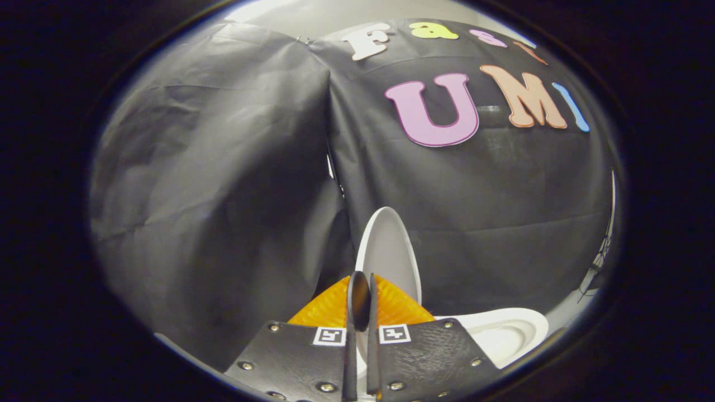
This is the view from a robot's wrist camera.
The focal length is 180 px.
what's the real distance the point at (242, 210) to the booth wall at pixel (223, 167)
about 106 mm
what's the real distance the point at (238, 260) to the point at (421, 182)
about 595 mm
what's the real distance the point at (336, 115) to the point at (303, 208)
about 425 mm
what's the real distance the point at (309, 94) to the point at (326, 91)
about 118 mm
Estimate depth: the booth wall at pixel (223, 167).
about 273 mm
